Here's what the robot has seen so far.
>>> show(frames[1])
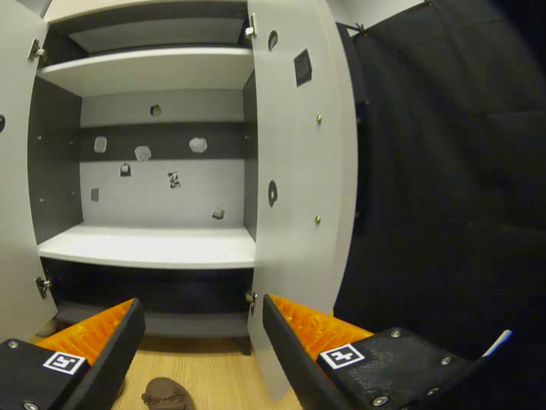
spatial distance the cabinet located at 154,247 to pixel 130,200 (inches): 10.6
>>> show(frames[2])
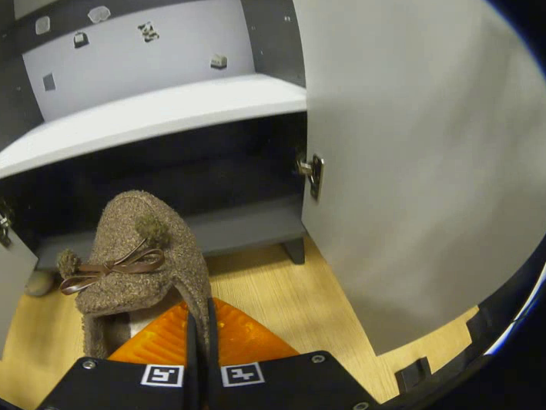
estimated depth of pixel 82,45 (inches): 11.3
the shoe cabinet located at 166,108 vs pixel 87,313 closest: pixel 87,313
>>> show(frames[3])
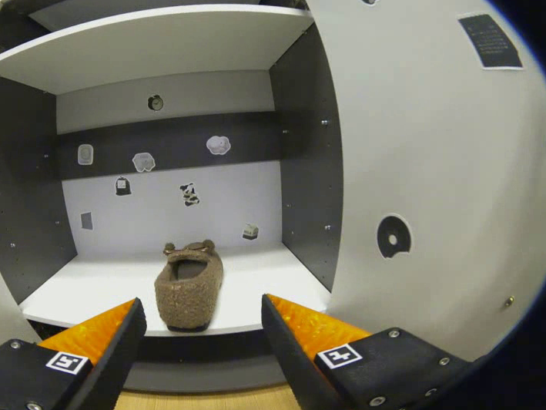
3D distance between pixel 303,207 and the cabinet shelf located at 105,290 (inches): 16.0
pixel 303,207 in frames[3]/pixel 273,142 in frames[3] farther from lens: pixel 273,142 in frames[3]
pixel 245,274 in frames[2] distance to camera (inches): 18.0
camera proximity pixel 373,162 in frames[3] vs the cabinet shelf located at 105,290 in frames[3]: pixel 373,162 in frames[3]
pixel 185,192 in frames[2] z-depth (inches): 17.0
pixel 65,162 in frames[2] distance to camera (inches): 15.7
